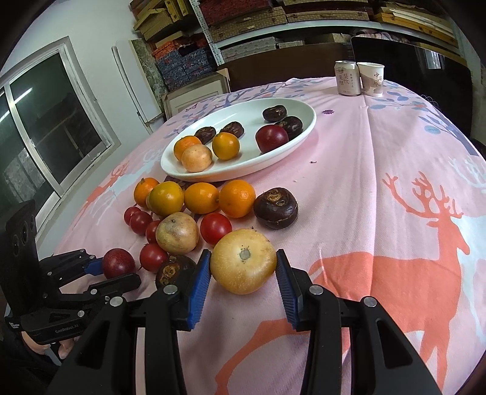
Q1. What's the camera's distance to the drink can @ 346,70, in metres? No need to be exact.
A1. Approx. 0.30 metres.

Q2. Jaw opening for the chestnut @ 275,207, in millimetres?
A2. Approx. 37 millimetres.

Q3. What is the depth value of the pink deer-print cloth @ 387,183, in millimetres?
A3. Approx. 148 millimetres.

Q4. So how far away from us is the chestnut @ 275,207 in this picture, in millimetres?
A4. Approx. 155 millimetres.

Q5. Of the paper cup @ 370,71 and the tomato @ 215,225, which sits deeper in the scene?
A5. The paper cup.

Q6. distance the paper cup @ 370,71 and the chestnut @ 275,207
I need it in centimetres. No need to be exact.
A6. Approx. 43 centimetres.

